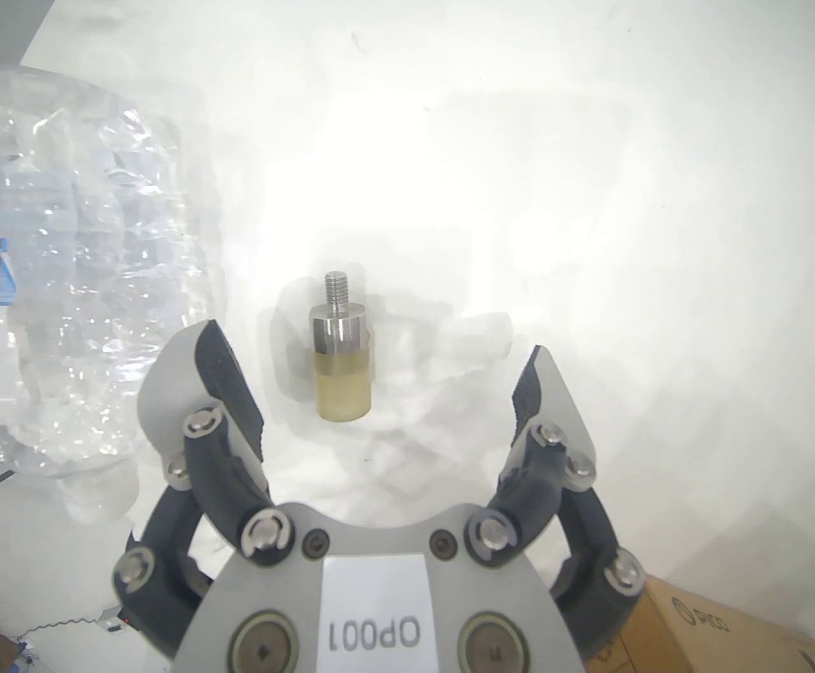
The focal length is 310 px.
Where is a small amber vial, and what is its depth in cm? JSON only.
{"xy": [338, 321], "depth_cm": 12.2}
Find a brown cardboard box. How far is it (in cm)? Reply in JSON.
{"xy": [675, 629], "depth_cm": 14.7}
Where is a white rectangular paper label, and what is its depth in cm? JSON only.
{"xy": [377, 624], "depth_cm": 5.4}
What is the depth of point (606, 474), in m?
0.168
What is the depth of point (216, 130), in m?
0.123
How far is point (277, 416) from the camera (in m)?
0.167
